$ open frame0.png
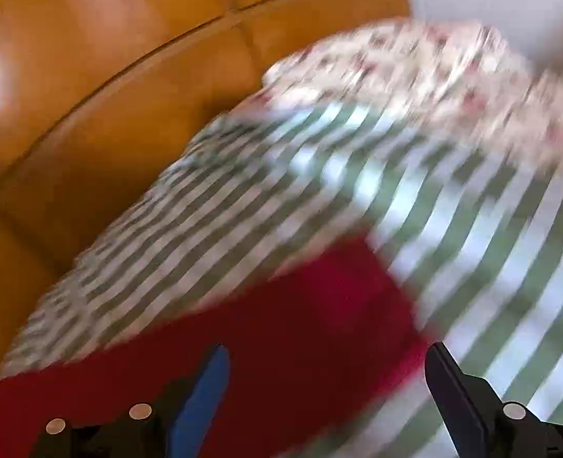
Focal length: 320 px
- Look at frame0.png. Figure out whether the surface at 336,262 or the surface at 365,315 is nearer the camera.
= surface at 365,315
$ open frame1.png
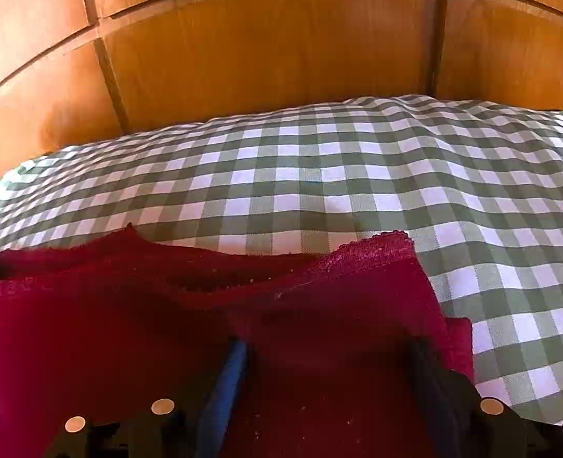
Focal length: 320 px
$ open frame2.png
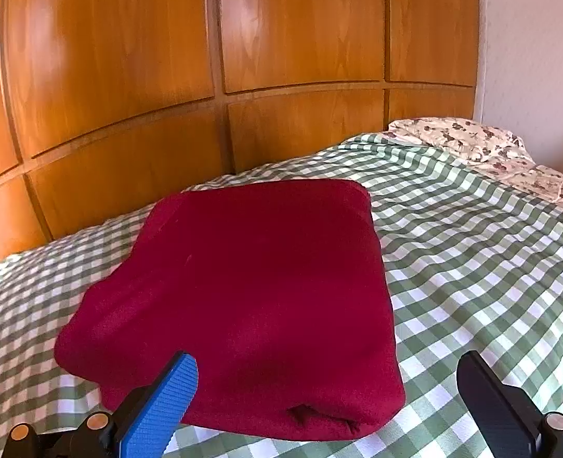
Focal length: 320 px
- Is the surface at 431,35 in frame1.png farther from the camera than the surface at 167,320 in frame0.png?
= Yes
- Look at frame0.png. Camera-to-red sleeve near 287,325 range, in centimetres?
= 20.4
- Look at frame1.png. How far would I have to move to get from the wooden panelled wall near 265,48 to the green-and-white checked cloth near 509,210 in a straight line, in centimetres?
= 29.0
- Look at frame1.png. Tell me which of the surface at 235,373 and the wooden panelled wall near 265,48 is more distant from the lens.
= wooden panelled wall near 265,48
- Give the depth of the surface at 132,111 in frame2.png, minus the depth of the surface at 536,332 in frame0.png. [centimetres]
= 34.8
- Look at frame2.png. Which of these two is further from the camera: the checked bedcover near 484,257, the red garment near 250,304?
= checked bedcover
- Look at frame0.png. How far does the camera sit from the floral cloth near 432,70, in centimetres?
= 33.2
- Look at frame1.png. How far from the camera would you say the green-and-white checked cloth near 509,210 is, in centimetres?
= 16.3
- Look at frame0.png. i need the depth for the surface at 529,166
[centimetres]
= 21.9
